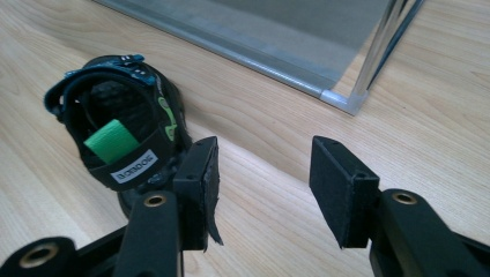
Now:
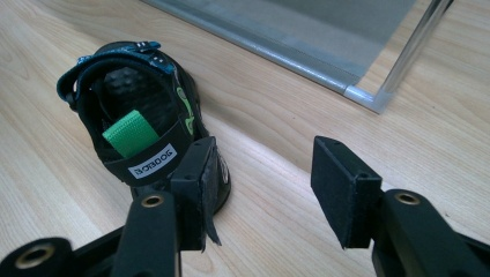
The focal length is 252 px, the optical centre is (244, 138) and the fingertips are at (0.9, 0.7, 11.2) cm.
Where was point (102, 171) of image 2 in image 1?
[90, 179]
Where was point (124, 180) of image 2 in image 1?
[108, 186]
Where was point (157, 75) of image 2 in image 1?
[139, 86]
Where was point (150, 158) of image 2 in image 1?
[132, 163]
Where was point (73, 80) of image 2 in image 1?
[59, 93]
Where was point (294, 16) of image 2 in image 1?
[273, 26]
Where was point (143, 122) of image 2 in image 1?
[123, 130]
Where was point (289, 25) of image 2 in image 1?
[269, 35]
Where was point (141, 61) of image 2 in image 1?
[123, 74]
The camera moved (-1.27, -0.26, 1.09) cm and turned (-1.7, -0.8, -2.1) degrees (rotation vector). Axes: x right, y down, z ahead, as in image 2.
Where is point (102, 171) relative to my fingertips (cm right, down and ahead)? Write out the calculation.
Same point in image 1: (90, 179)
Lens distortion: small
With the camera's turn undone = (90, 179) rotated by (1.7, 0.8, 2.1) degrees = (94, 166)
Disparity in x = 94 − 102 = -8 px, too small to triangulate
Depth by eye ≈ 21.9 cm
Right of the camera ≈ -12.5 cm
Down from the camera ≈ 2.9 cm
From the fingertips = (right, down, depth) − fingertips = (-12.5, 2.9, 21.9) − (0.9, 0.7, 11.2) = (-13.4, 2.2, 10.7) cm
Is that point where the fingertips would close? no
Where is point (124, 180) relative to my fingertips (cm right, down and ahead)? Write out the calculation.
Same point in image 1: (108, 186)
Lens distortion: small
With the camera's turn undone = (108, 186) rotated by (1.7, 0.8, 2.1) degrees = (112, 173)
Disparity in x = 112 − 124 = -12 px
Pixels from centre = 112 − 244 = -132 px
Depth = (focal length × move right − pixels from centre × move ahead) ÷ disparity = (252 × (-1.27) − (-132) × 1.09) ÷ (-12) = (-320.04 − (-143.88)) ÷ (-12) = -176.16 ÷ (-12) = 14.7 cm
Right of the camera = (x − centre x) × depth ÷ focal length = (124 − 244) × 14.7 ÷ 252 = -7.0 cm
Down from the camera = (y − centre y) × depth ÷ focal length = (180 − 138) × 14.7 ÷ 252 = 2.4 cm
From the fingertips = (right, down, depth) − fingertips = (-7.0, 2.4, 14.7) − (0.9, 0.7, 11.2) = (-7.9, 1.7, 3.5) cm
Is that point where the fingertips would close? no
